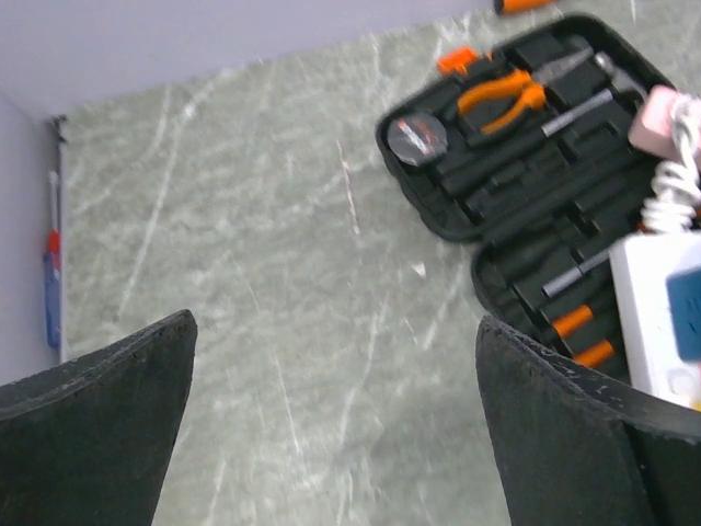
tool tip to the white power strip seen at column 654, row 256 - 0.283 m
